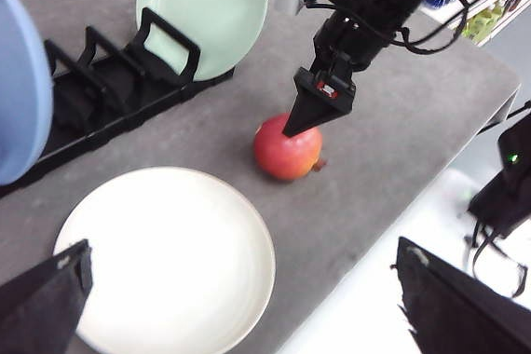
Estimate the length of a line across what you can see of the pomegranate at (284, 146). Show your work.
Physical size: about 8.2 cm
Edge pixels: (255, 157), (320, 135)
Size in the image = sqrt((320 - 255)^2 + (157 - 135)^2) = 69 px
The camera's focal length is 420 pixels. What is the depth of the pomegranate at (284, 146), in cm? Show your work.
Distance from the camera = focal length * physical size / size in the image = 420 * 8.2 / 69 = 49.9 cm
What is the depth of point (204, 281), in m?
0.416
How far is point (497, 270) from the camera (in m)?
0.503
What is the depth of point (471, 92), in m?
0.747
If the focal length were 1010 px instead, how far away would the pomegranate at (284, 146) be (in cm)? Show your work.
Distance from the camera = focal length * physical size / size in the image = 1010 * 8.2 / 69 = 120.0 cm
